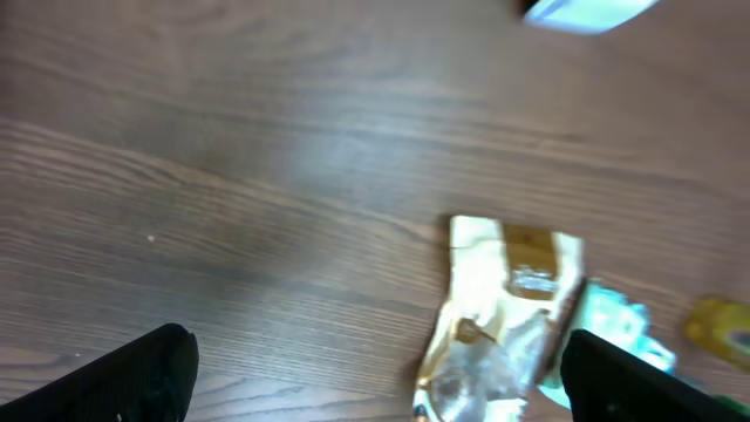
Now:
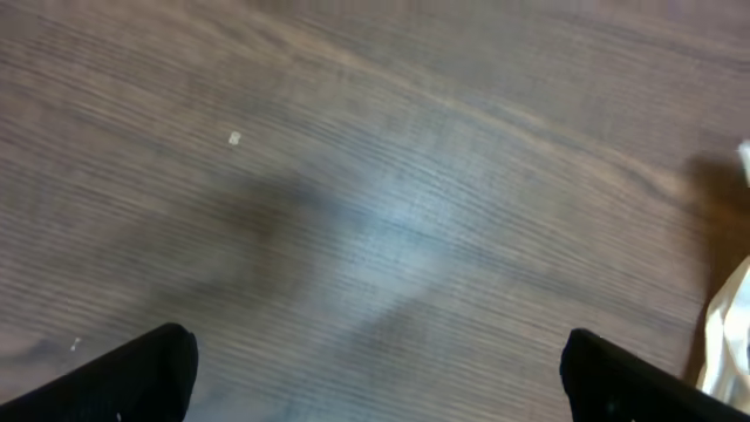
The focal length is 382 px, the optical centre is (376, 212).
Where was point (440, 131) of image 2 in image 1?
[277, 218]
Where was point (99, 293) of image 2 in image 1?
[89, 328]
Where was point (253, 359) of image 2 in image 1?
hidden
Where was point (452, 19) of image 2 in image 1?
[282, 145]
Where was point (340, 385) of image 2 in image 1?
[230, 358]
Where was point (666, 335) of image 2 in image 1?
[419, 316]
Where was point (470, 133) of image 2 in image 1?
[297, 216]
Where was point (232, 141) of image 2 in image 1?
[150, 238]
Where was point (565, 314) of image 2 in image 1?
[358, 311]
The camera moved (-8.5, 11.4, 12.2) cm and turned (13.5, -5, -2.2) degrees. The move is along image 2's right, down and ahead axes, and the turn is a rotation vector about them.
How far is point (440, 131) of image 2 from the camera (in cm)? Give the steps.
Match in image 1: (277, 218)
Lens distortion: small
Corrected for the turn = (277, 218) rotated by (-13.5, 5, 2.2) degrees = (308, 306)
Parallax in y = 306 - 131 = 175 px
Pixels from centre = 306 - 212 = 94 px
Depth = (focal length × move down - pixels from centre × move ahead) / parallax = (382 × 11.4 - 94 × 12.2) / 175 = (4354.8 - 1146.8) / 175 = 3208 / 175 = 18.3 cm
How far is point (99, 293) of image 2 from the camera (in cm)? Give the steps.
Match in image 1: (89, 328)
Lens distortion: small
Corrected for the turn = (89, 328) rotated by (-13.5, 5, 2.2) degrees = (107, 413)
Parallax in y = 413 - 293 = 120 px
Pixels from centre = 413 - 212 = 201 px
Depth = (focal length × move down - pixels from centre × move ahead) / parallax = (382 × 11.4 - 201 × 12.2) / 120 = (4354.8 - 2452.2) / 120 = 1902.6 / 120 = 15.9 cm
